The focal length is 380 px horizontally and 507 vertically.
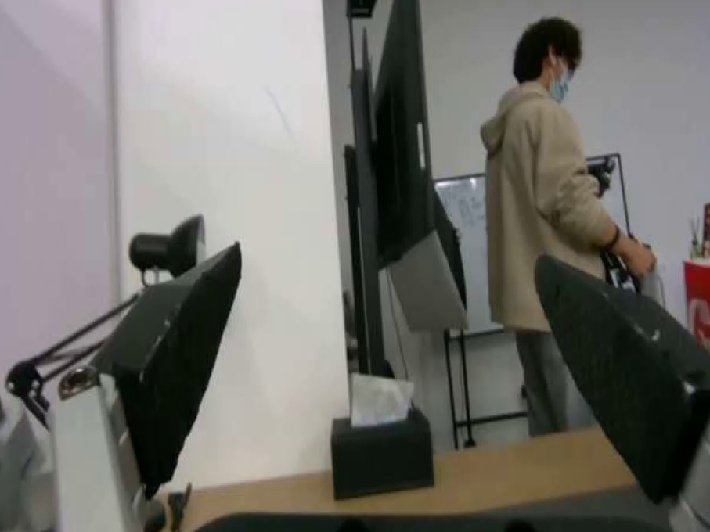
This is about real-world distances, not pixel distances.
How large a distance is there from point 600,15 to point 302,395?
3.789 m

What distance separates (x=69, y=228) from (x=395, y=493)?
0.878 meters

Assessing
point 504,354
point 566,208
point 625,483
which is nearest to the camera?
point 625,483

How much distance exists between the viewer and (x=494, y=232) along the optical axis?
155.7 centimetres

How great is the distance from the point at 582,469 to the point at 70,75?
4.385 ft

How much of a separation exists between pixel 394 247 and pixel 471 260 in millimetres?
2066

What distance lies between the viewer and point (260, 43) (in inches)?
38.33

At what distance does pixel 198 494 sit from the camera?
86.5 centimetres

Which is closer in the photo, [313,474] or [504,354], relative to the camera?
[313,474]

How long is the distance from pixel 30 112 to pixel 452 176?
2.852m

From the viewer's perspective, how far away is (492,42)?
331.3 centimetres

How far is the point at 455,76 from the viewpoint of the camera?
3.309 metres

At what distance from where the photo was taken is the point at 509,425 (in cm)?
297.4

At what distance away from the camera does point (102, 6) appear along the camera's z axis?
94.9 cm

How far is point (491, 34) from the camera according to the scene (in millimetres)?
3318

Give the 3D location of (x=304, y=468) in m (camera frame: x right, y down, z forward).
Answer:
(-0.118, 0.361, 0.900)

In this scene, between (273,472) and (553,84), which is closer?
(273,472)

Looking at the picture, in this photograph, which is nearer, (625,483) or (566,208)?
(625,483)

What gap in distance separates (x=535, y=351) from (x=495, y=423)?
1.750 m

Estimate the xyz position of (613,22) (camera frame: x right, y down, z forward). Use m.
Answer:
(2.263, -1.602, 3.277)

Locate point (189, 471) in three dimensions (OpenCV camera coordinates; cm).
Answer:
(-39.3, 36.6, 89.7)

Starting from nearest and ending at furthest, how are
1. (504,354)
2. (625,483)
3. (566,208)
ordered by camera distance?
(625,483) → (566,208) → (504,354)

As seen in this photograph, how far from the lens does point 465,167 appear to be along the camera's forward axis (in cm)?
326.2
